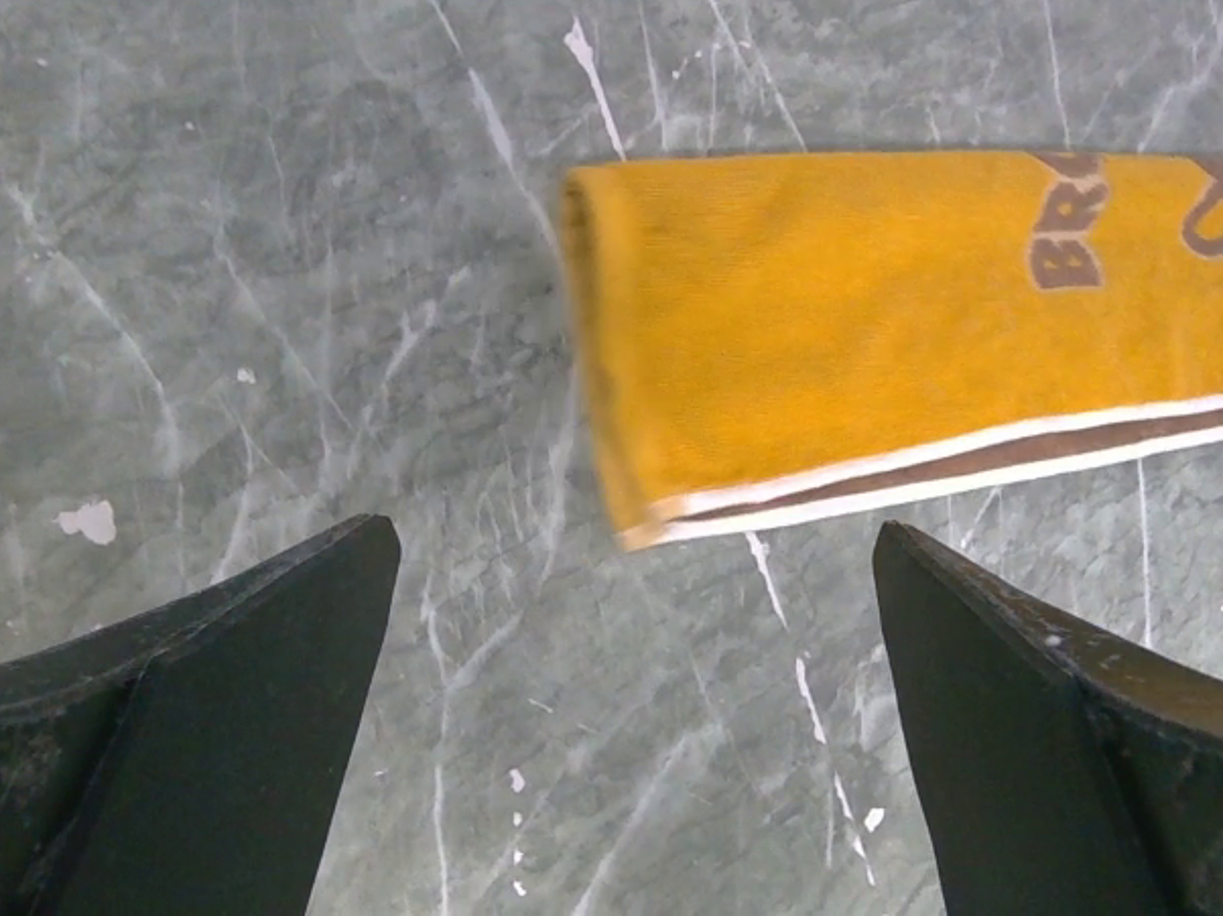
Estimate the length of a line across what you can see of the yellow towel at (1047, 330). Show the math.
Real size: about 12.8 cm
Edges: (1022, 154), (1067, 469)
Size in pixels = sqrt((1067 - 1022)^2 + (469 - 154)^2) = 318 px
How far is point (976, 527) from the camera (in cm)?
33.7
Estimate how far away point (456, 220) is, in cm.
27.2
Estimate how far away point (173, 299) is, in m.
0.239
